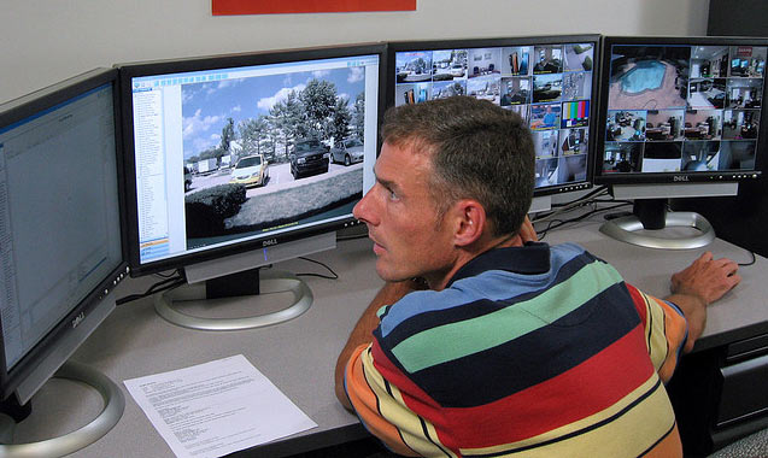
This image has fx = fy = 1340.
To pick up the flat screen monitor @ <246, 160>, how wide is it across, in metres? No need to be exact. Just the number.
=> 0.5
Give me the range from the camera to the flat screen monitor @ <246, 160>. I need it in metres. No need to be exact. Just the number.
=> 2.1
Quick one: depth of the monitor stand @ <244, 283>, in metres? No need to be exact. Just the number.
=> 2.3
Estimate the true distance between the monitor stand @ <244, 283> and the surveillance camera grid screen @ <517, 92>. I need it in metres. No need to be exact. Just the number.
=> 0.6
